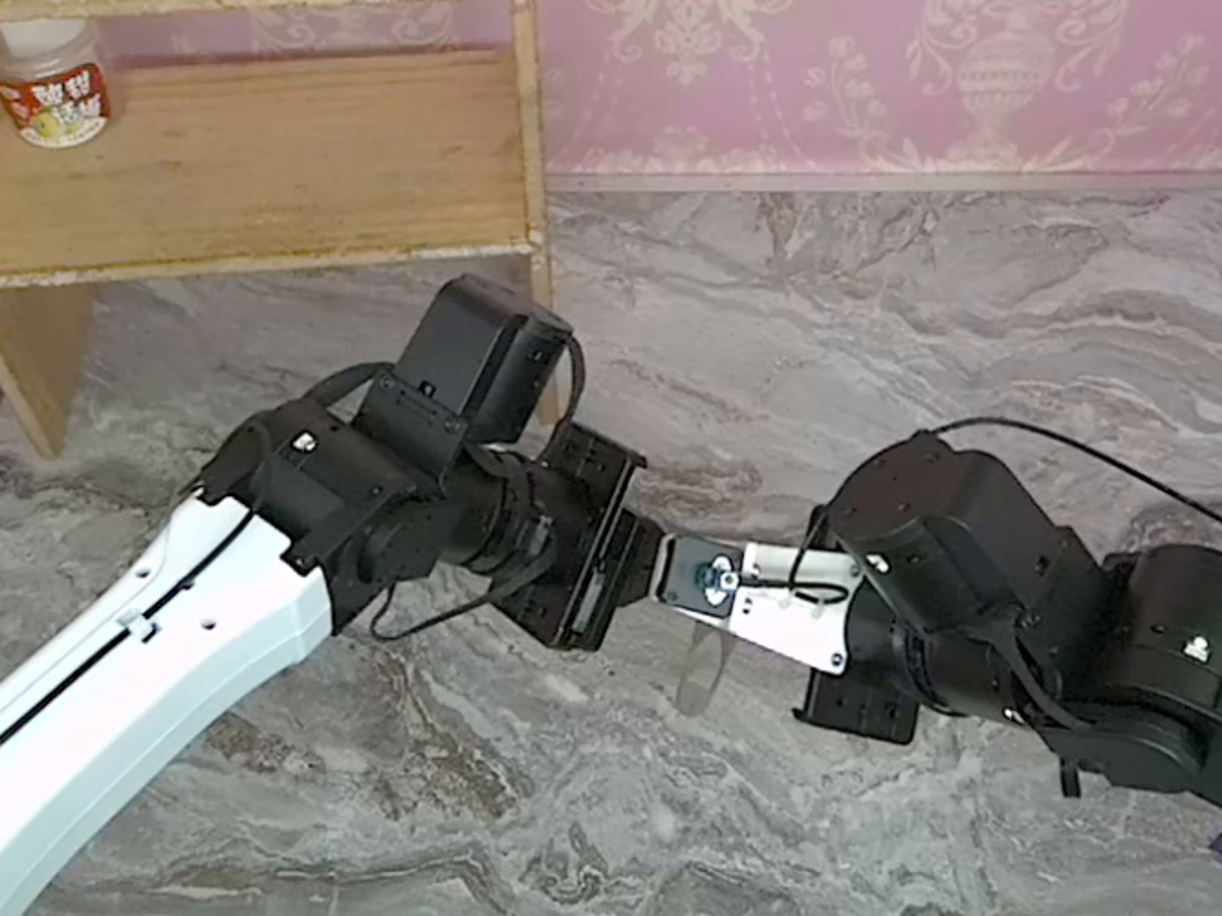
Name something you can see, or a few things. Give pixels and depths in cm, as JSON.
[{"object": "wooden two-tier shelf", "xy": [206, 32], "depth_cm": 115.7}]
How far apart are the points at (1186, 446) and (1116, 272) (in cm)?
18.3
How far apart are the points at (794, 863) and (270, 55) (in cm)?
76.7
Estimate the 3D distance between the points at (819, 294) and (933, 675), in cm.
61.8
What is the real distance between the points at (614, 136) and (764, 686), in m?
0.53
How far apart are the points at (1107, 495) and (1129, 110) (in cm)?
37.9
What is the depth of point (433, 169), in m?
0.95
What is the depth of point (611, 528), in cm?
64.8
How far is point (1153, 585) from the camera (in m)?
0.50
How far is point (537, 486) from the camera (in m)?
0.64
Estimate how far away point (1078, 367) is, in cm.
111.0
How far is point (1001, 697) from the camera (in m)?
0.53
